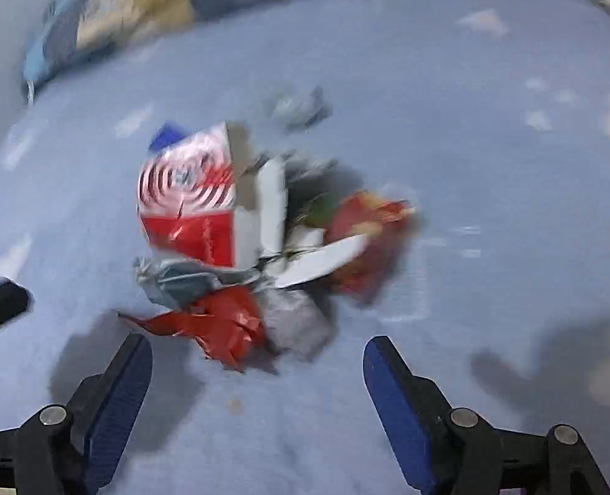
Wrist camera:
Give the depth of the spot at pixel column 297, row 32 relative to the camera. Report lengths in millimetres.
around 571 mm
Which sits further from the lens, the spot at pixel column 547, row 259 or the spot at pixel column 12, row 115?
the spot at pixel column 12, row 115
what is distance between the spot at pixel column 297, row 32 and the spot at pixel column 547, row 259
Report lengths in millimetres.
around 532 mm
